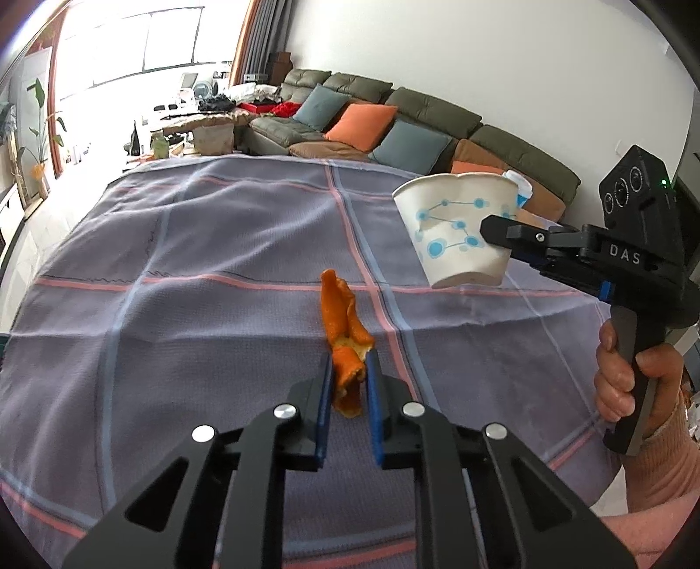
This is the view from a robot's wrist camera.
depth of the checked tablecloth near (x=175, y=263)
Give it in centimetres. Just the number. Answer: 14.9
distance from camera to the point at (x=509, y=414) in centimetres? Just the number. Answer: 13.5
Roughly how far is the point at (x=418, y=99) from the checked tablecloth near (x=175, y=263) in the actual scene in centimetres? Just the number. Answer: 190.0
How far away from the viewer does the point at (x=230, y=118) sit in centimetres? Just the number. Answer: 166.3
